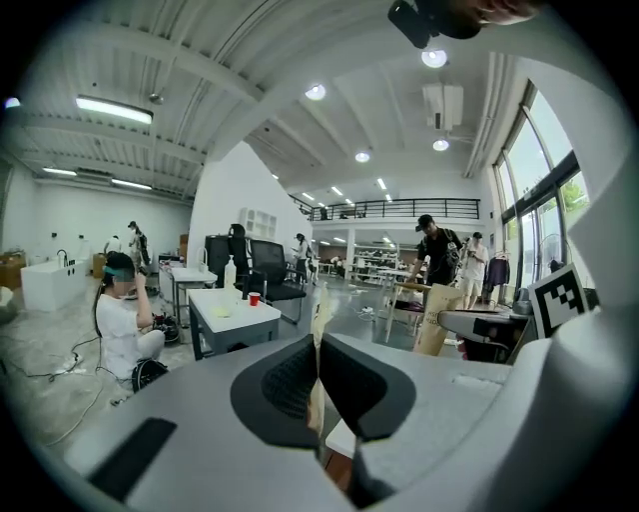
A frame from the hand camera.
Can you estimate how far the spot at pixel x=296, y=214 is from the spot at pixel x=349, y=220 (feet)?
8.1 feet

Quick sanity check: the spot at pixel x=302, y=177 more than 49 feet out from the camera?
No

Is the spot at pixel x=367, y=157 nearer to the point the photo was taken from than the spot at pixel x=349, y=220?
Yes

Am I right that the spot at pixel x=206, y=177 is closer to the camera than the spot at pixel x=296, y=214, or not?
Yes

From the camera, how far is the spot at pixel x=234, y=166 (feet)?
9.6 feet

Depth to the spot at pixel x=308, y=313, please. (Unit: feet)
7.1 feet

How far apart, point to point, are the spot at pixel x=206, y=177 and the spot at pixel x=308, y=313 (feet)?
9.1 feet

